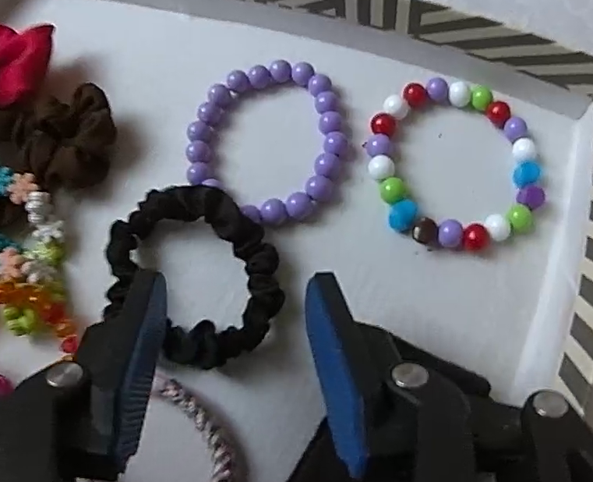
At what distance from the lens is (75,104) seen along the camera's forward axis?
0.174 metres

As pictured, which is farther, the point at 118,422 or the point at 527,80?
the point at 527,80

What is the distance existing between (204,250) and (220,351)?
1.57 inches

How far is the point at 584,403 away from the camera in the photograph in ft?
0.348

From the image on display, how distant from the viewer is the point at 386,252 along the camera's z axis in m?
0.163

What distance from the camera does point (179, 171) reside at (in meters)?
0.182

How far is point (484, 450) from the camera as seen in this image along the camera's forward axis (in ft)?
0.246

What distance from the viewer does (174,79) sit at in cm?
19.5

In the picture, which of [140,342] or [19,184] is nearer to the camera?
[140,342]

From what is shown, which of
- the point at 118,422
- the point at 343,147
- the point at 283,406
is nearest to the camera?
the point at 118,422

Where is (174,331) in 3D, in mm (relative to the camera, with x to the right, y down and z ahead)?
(-40, 31, 155)

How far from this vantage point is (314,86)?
7.06 inches

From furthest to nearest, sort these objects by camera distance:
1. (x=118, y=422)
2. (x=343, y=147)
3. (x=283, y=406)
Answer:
(x=343, y=147), (x=283, y=406), (x=118, y=422)

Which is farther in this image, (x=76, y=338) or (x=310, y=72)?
(x=310, y=72)

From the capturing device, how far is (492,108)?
16.6cm

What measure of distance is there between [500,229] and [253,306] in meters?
0.087

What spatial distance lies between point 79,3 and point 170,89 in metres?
0.094

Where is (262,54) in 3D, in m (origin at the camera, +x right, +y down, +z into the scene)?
(-0.014, -0.079, 0.193)

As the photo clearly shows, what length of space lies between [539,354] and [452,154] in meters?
0.079

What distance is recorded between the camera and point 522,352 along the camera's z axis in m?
0.148

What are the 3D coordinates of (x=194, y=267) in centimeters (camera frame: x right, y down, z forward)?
(-3.6, 1.0, 16.9)

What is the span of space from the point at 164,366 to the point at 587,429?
13.2cm

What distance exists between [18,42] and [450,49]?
19.3cm
